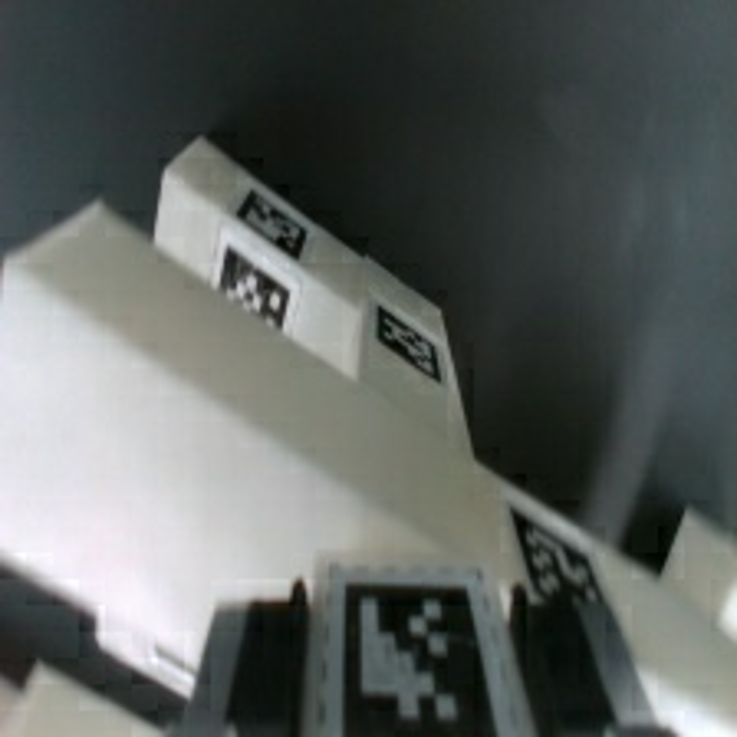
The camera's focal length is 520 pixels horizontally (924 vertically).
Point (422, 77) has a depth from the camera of 18cm.
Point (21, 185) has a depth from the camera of 18cm.
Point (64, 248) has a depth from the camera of 9cm.
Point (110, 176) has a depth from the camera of 18cm.
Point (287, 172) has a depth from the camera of 18cm.
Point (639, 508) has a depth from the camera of 21cm.
